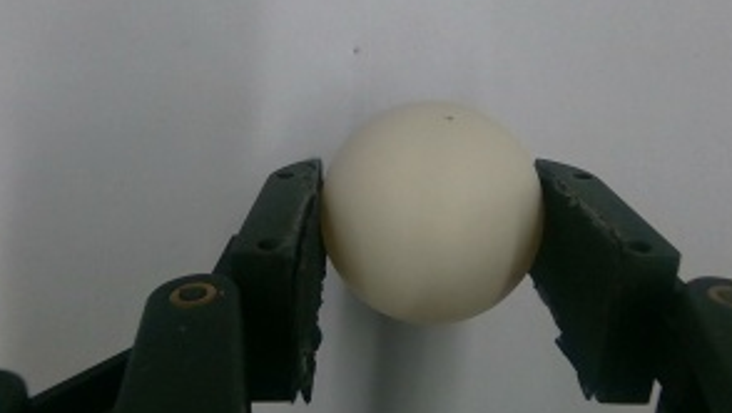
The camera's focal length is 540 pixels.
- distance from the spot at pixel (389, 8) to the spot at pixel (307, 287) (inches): 3.2
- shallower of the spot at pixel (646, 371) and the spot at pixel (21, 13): spot at pixel (646, 371)
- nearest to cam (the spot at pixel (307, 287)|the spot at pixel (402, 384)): spot at pixel (307, 287)
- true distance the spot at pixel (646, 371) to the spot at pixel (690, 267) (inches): 3.1
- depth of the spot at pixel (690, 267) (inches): 5.3
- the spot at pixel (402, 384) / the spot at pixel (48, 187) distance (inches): 4.1
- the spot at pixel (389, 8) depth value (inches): 5.2
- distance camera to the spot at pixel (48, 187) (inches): 5.5
